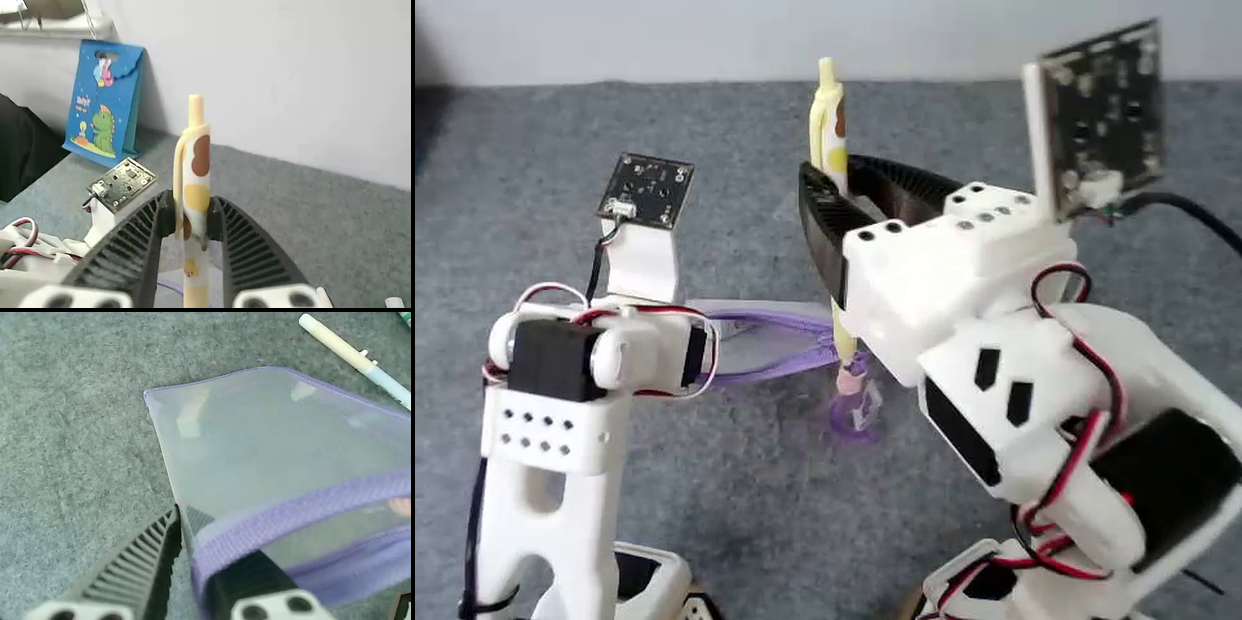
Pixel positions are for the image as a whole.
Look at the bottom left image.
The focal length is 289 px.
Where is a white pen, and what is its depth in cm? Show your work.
Location: (350, 353)
Edges: (353, 366), (366, 350)
Size in the image = sqrt((366 - 353)^2 + (366 - 350)^2) = 21 px
Real size ≈ 2.0 cm
Distance from the camera = focal length * real size / size in the image = 289 * 2.0 / 21 = 27.5 cm
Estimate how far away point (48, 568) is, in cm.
26.9
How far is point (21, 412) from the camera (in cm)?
27.2
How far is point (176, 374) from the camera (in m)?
0.274
